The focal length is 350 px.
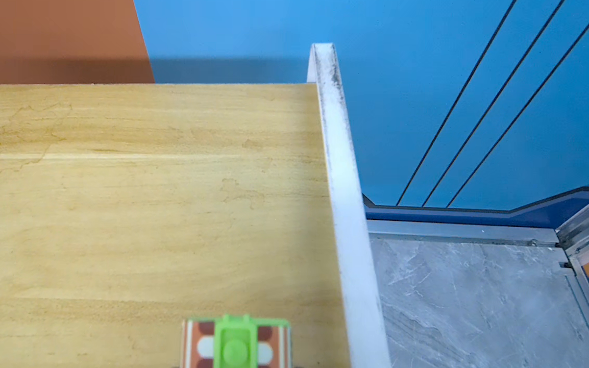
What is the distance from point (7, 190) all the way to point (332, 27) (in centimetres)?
28.3

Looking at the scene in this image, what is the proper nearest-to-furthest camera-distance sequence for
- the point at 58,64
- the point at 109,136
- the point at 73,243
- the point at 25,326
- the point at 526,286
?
the point at 25,326
the point at 73,243
the point at 109,136
the point at 58,64
the point at 526,286

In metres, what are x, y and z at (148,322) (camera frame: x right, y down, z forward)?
(-0.057, 0.050, 0.128)

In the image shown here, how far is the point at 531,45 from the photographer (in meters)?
0.362

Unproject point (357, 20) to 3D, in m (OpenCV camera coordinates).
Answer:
(0.053, -0.135, 0.327)

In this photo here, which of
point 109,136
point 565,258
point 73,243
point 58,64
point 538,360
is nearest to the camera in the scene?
point 73,243

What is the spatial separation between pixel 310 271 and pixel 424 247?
1.437 ft

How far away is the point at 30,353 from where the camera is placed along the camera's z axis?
0.380 feet

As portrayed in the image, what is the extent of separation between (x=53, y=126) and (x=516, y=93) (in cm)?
42.9

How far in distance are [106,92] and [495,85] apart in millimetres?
373

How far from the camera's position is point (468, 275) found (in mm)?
529

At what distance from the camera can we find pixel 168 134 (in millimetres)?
180

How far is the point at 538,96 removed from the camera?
410 millimetres

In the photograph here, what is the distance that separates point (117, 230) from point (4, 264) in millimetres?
49

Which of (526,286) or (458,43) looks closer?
(458,43)

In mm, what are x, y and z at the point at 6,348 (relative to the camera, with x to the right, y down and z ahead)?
(-109, 58, 116)

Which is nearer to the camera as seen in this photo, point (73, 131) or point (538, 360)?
point (73, 131)

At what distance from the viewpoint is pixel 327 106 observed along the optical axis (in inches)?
6.51

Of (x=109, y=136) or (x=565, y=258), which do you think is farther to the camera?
(x=565, y=258)

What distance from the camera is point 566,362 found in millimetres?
480

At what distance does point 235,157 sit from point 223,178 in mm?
13

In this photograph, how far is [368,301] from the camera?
0.384 ft

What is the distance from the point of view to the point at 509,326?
0.496m
